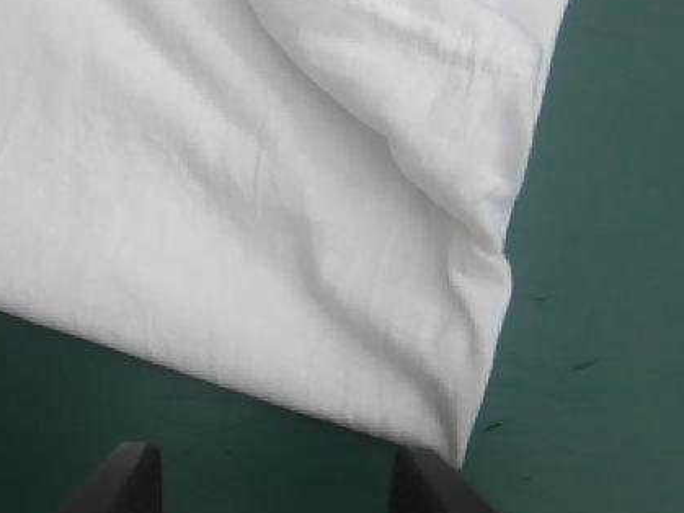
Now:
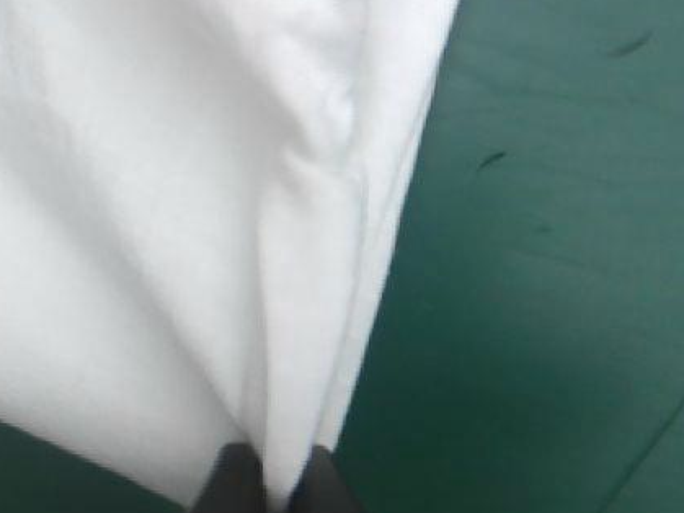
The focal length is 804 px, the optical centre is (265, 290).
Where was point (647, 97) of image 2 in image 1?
[596, 399]
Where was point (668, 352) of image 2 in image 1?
out of view
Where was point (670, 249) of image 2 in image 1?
[611, 500]
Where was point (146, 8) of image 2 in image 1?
[278, 305]
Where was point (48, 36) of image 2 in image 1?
[208, 314]
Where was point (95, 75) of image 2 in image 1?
[237, 343]
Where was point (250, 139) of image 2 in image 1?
[341, 399]
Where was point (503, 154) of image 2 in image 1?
[504, 424]
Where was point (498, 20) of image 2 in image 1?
[504, 339]
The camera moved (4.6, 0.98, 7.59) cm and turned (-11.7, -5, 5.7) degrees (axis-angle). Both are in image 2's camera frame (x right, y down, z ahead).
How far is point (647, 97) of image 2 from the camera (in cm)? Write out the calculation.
In image 1: (596, 399)
Lens distortion: small
Corrected for the turn = (596, 399) rotated by (11.7, 5, -5.7) degrees = (682, 197)
Disparity in y = 197 - 97 = 100 px
Pixels from centre = 197 - 290 = -93 px
Depth = (focal length · move down - pixels from centre · move ahead) / disparity = (804 · 0.98 - (-93) · 7.59) / 100 = (787.92 - (-705.87)) / 100 = 1493.79 / 100 = 14.9 cm
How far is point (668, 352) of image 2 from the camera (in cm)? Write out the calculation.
In image 1: out of view, so can't triangulate
Estimated depth ≈ 16.0 cm
